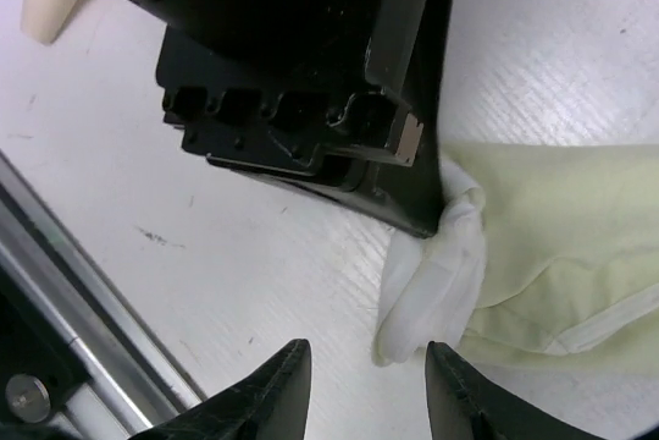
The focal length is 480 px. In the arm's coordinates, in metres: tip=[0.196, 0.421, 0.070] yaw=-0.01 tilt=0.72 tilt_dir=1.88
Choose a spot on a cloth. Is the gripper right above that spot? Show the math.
Cloth: pixel (624, 248)
Spot straight below the gripper: (397, 302)
Offset right in the picture ≈ 0.087 m
Offset up in the picture ≈ 0.026 m
Picture right, in the arm's axes = (cos(yaw), sin(yaw)) = (cos(-0.01), sin(-0.01)) = (1.000, -0.010)
Picture up, in the arm's axes = (-sin(yaw), cos(yaw)) = (0.010, 1.000)
Move = offset right · picture right + offset up · picture up = 0.087 · (1.000, -0.010) + 0.026 · (0.010, 1.000) = (0.087, 0.025) m
Goal = tip + move = (0.196, 0.421) + (0.087, 0.025) = (0.283, 0.446) m
Length of the move = √(0.087² + 0.025²) = 0.091 m
Lined up (within 0.02 m)? 0.091 ≥ 0.02, so no
